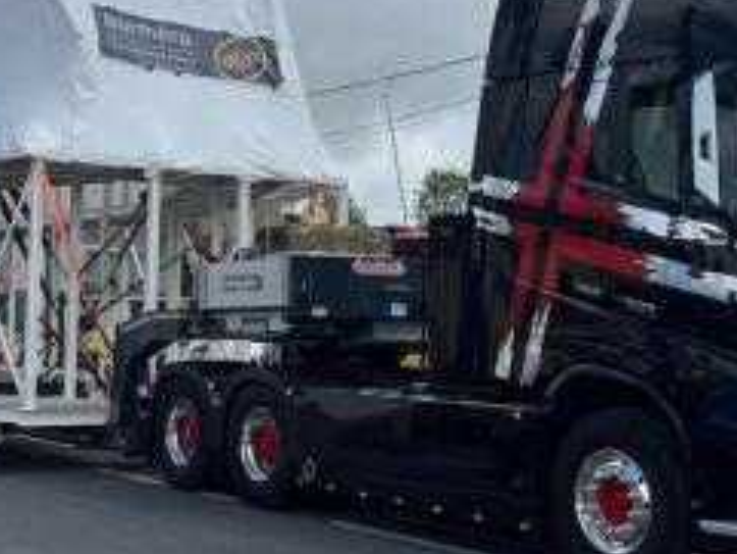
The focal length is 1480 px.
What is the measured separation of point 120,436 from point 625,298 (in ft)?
22.0

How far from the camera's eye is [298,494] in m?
12.0

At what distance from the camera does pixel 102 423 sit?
14008 mm

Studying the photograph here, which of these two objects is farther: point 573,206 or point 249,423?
point 249,423

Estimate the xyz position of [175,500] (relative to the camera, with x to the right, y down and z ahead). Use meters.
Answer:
(-1.58, 1.82, 12.13)

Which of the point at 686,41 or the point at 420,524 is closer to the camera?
the point at 686,41

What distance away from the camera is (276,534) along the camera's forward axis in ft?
34.0

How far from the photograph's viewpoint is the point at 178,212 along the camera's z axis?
17.4 meters

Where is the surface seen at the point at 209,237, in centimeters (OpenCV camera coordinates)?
(-181, -45, 1677)

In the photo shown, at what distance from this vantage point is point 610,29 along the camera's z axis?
8.83 meters

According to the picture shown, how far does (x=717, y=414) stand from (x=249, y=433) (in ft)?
16.2

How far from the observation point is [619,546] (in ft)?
27.7

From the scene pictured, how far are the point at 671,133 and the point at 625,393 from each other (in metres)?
1.46

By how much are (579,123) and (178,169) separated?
21.3 ft

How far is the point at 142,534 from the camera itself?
33.2 ft

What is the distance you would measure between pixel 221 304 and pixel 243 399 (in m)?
0.92

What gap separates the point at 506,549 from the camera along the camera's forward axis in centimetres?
997

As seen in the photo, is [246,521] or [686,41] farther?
[246,521]

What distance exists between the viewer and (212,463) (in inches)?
494

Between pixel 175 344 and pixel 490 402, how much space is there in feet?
14.6

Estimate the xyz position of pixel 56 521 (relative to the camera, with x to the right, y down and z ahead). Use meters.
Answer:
(-2.23, 1.76, 10.56)
